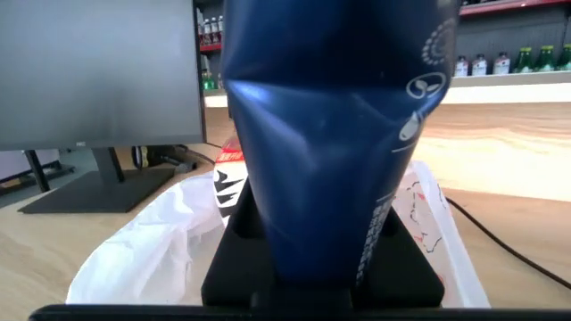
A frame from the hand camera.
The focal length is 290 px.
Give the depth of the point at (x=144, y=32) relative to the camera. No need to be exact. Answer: 48 centimetres
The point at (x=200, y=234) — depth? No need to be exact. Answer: 23 centimetres
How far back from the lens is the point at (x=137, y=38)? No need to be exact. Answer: 49 centimetres
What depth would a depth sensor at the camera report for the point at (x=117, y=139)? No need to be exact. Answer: 56 centimetres
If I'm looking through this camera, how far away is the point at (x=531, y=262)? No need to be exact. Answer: 31 centimetres
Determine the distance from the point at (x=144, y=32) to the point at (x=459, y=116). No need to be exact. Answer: 52 centimetres
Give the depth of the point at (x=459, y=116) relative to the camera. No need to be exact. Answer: 44 centimetres
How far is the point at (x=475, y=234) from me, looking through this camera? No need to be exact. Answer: 37 centimetres
